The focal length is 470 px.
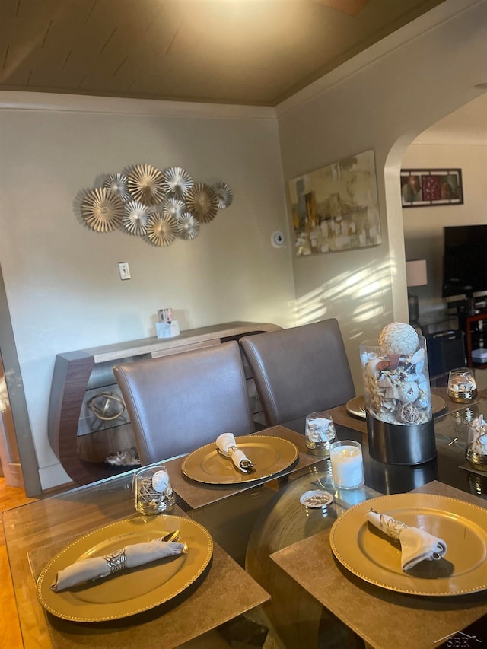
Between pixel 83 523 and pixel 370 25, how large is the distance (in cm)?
254

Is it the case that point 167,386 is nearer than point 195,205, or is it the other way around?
point 167,386

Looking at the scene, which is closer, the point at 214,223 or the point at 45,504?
the point at 45,504

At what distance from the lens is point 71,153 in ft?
9.29

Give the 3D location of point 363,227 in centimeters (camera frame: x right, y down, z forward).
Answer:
(73, -59, 290)

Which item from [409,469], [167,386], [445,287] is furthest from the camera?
[445,287]

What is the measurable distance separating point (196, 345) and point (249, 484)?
5.85 ft

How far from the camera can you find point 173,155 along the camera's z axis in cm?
315

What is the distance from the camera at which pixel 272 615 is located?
709 millimetres

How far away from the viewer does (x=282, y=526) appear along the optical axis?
91 centimetres

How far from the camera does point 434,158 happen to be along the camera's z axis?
4.57 metres

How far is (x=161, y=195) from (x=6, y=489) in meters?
2.08

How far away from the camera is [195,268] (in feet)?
10.6

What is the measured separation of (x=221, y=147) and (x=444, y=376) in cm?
234

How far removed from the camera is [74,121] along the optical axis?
9.30ft

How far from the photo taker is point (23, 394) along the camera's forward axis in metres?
2.74

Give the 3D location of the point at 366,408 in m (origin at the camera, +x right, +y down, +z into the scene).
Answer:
(0.29, 0.20, 1.13)

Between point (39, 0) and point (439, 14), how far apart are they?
176 cm

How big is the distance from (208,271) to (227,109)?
1.14 meters

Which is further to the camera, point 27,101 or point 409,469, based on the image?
point 27,101

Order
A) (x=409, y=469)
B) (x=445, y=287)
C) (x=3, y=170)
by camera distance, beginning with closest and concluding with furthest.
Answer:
(x=409, y=469), (x=3, y=170), (x=445, y=287)

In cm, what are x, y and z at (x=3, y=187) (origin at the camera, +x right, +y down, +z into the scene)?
(-135, -77, 266)

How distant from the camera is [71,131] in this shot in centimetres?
283
